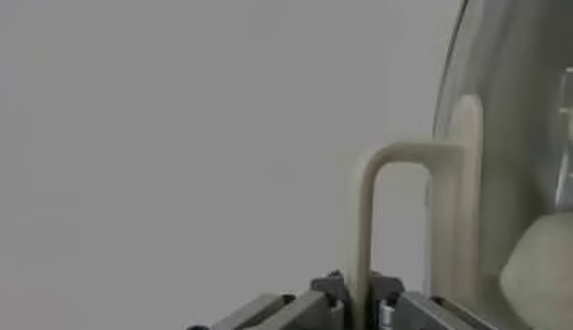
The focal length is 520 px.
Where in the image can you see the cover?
[537, 67]

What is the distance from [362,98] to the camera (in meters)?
0.506

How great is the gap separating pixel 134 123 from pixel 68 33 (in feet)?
0.352

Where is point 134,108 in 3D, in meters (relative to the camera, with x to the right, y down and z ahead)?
(-0.145, -0.055, 0.516)

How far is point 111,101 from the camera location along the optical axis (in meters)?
0.517

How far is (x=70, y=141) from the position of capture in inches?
20.30

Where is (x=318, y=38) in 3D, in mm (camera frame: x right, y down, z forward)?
(32, -124, 512)

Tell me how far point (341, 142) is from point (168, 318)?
0.235 m

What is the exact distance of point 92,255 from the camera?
513 millimetres

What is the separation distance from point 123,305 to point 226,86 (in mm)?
231

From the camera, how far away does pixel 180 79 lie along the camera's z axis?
20.33 inches

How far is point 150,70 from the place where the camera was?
1.698ft

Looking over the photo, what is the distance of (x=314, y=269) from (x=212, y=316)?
10.7cm

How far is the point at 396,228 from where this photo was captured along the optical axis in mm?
501

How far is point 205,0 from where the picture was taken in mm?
519
